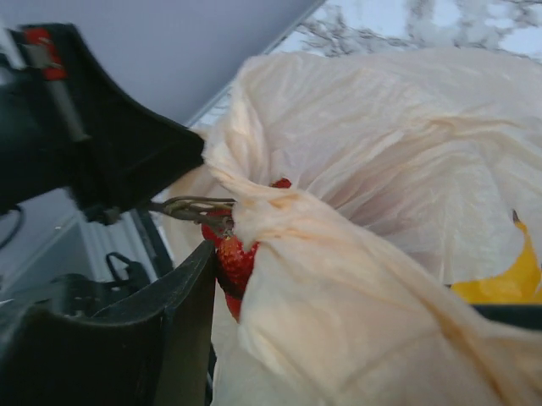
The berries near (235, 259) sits 4.9 inches from the camera.
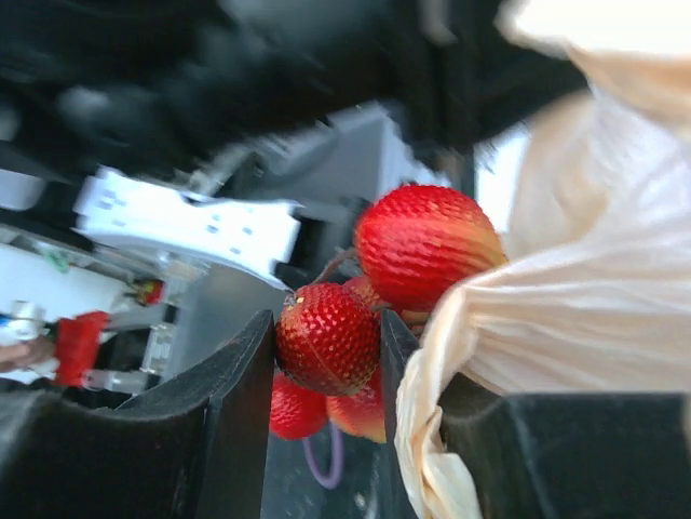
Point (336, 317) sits 5.2 inches from the camera.
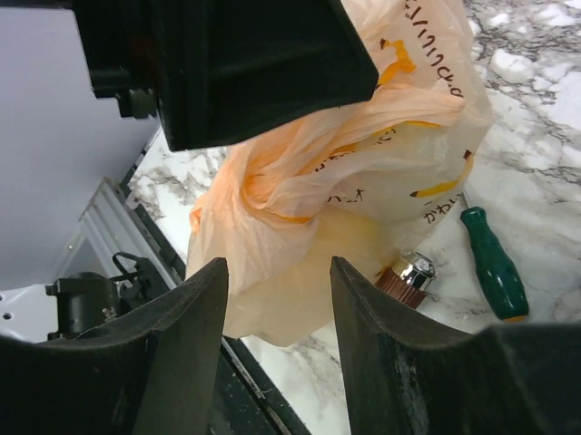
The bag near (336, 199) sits 9.1 inches from the camera.
